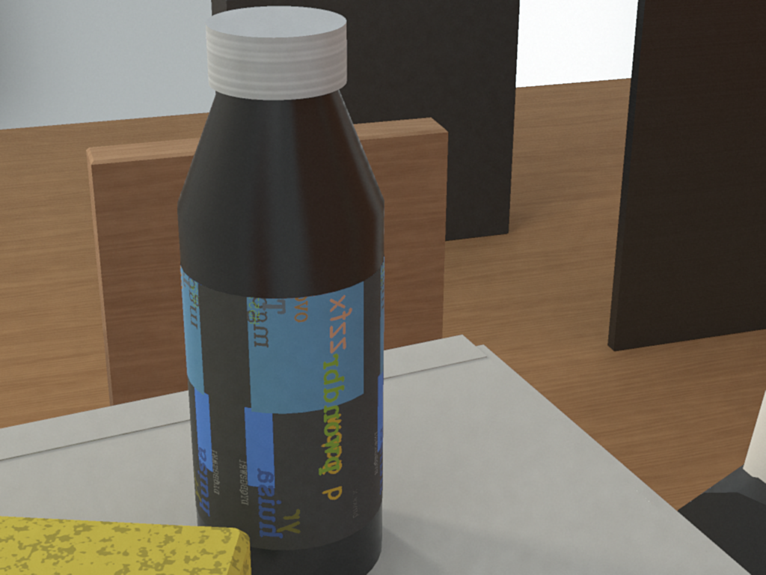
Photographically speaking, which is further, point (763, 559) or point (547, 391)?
point (547, 391)

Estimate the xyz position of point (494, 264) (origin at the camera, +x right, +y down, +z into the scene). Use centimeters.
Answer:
(31.2, -6.4, 356.5)

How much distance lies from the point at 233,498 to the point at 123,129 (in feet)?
14.86

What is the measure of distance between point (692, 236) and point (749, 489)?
2504mm

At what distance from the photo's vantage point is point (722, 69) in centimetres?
286.1

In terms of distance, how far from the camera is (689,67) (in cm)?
283.2

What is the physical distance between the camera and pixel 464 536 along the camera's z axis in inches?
13.06

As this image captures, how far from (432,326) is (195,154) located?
1.56 metres

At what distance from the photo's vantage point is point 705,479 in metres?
2.58

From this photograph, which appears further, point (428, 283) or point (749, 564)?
point (428, 283)

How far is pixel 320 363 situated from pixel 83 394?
2688 millimetres

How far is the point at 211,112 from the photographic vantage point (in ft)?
0.91

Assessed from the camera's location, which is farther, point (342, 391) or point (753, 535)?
point (753, 535)

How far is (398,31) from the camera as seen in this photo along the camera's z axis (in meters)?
3.42

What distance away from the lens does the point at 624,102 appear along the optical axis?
5.04 meters

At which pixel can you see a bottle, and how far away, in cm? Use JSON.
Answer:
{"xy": [284, 299], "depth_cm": 27.4}

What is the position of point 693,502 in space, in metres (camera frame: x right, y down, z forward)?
(0.147, 0.101, 0.604)

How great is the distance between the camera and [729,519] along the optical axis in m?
0.59
